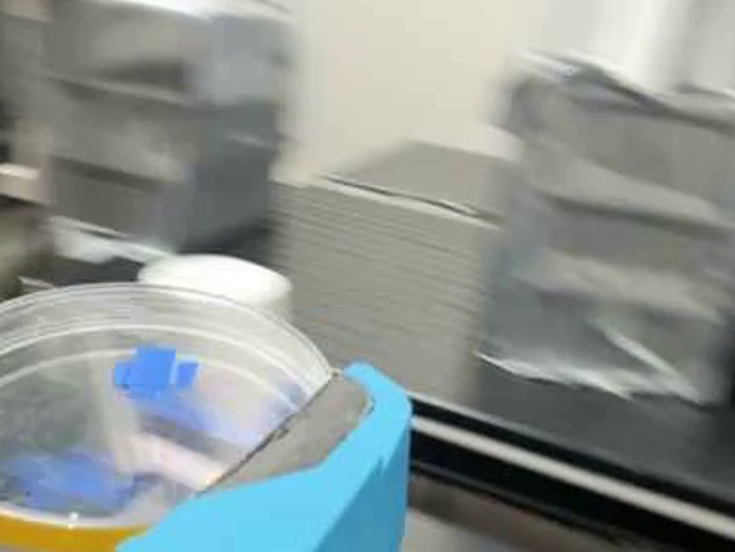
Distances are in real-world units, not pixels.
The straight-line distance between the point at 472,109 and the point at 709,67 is 69.6 cm.
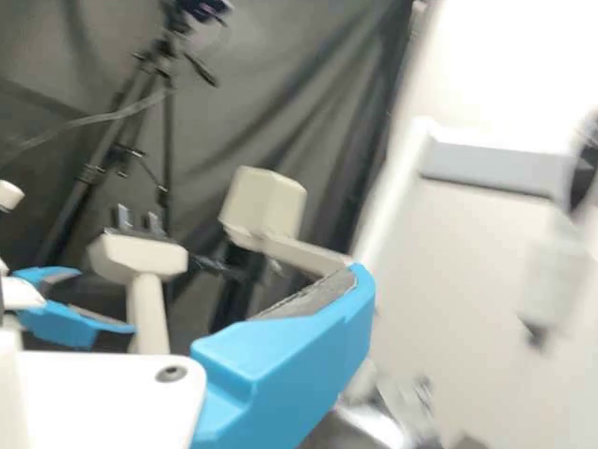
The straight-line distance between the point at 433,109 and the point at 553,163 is 77.0 cm.
